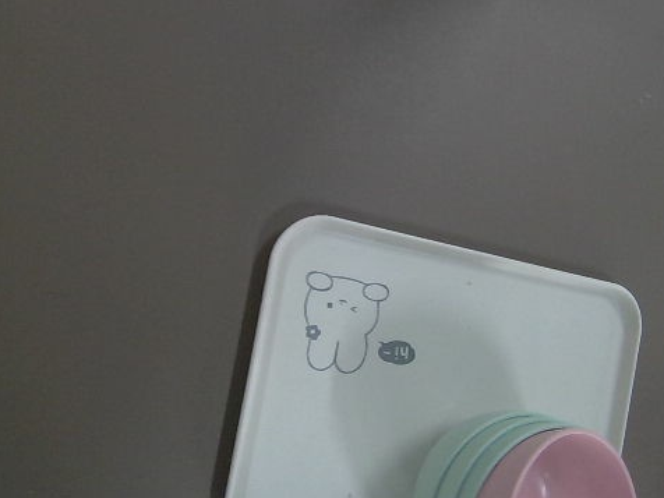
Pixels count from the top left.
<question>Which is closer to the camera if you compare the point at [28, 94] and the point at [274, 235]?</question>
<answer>Of the two, the point at [28, 94] and the point at [274, 235], the one nearest the camera is the point at [28, 94].</answer>
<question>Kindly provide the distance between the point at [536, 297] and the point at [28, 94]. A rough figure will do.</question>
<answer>Between the point at [536, 297] and the point at [28, 94], the distance is 0.36 m.</answer>
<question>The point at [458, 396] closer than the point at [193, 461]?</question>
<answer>no</answer>
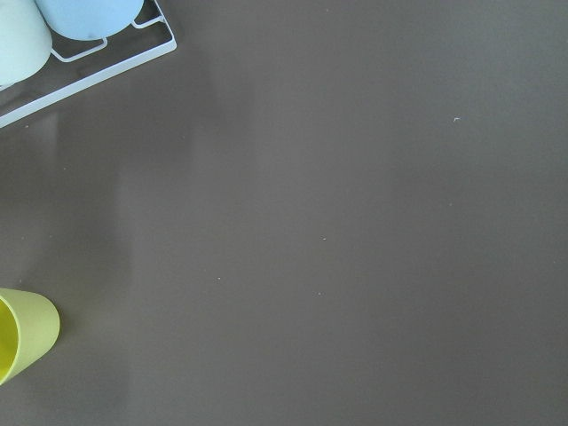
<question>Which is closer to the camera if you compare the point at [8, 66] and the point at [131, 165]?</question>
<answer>Of the two, the point at [8, 66] and the point at [131, 165], the one nearest the camera is the point at [8, 66].</answer>
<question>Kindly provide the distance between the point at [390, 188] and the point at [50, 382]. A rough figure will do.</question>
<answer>Between the point at [390, 188] and the point at [50, 382], the distance is 0.34 m.</answer>
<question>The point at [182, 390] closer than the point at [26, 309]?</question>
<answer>no</answer>
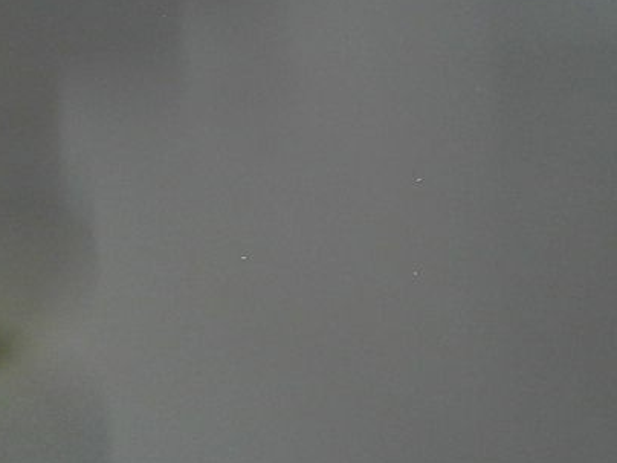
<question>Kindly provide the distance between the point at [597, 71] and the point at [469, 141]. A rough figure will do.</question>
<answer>Between the point at [597, 71] and the point at [469, 141], the distance is 0.08 m.</answer>
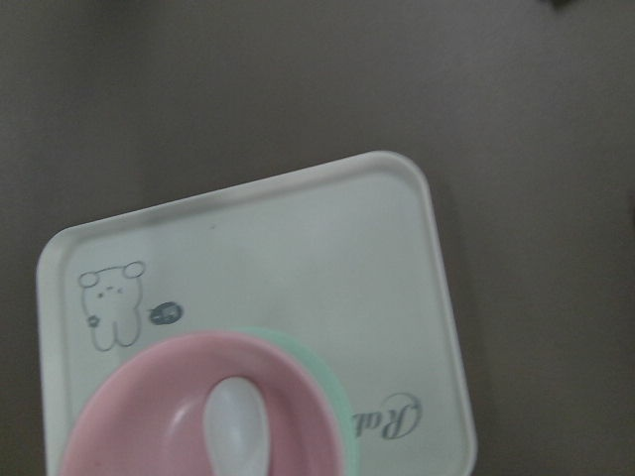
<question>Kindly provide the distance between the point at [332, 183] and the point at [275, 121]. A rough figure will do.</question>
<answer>Between the point at [332, 183] and the point at [275, 121], the distance is 0.07 m.</answer>
